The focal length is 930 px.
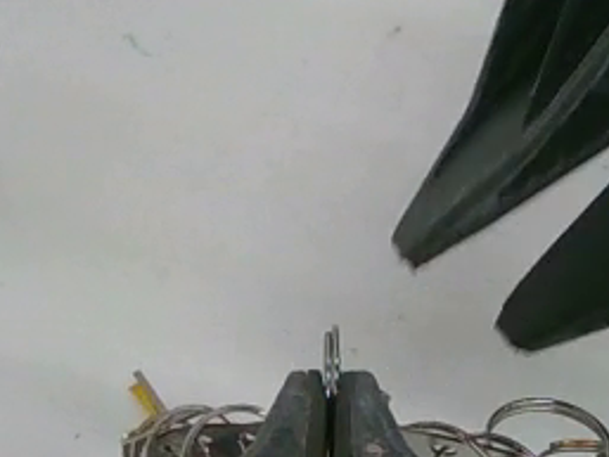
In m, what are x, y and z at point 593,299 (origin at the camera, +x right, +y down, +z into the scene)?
(0.049, 0.012, 0.154)

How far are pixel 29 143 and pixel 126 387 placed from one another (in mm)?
115

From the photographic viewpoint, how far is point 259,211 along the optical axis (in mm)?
344

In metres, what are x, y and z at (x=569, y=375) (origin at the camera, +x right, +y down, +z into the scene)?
(0.089, 0.049, 0.305)

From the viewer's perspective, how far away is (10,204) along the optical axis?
1.135 ft

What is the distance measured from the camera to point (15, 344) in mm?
312

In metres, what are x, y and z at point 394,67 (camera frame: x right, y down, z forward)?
(0.038, -0.067, 0.389)

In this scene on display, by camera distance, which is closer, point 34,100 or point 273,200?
point 273,200

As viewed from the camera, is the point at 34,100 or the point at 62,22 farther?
the point at 62,22

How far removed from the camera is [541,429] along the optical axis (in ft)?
0.960

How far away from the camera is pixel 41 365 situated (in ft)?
1.006

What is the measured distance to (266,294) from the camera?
323mm

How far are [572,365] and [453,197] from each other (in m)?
0.173

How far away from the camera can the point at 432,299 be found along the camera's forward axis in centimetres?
32.2

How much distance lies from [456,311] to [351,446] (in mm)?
217

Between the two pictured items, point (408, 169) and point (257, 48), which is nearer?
point (408, 169)

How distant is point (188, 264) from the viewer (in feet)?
1.086

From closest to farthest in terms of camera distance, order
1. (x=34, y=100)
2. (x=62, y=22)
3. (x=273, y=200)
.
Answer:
(x=273, y=200) < (x=34, y=100) < (x=62, y=22)

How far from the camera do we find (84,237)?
0.337 m

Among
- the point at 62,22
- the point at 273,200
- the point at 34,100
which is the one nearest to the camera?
the point at 273,200

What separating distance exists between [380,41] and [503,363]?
0.521ft

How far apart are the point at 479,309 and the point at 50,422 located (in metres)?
0.148

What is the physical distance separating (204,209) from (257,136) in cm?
4.1
